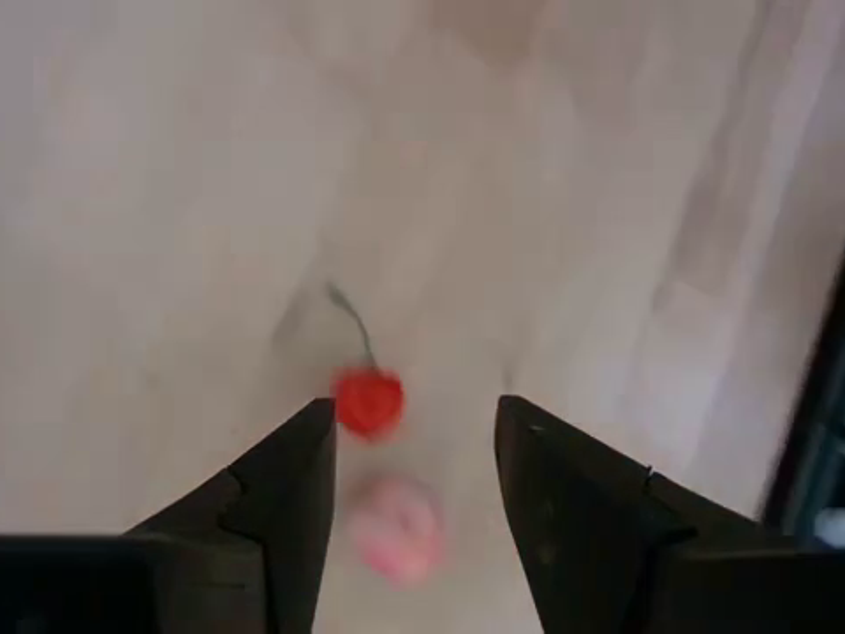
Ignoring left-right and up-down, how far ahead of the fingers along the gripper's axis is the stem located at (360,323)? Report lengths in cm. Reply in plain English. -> Projected onto the approach axis, the distance from the fingertips to the stem located at (360,323) comes to 10.3 centimeters.
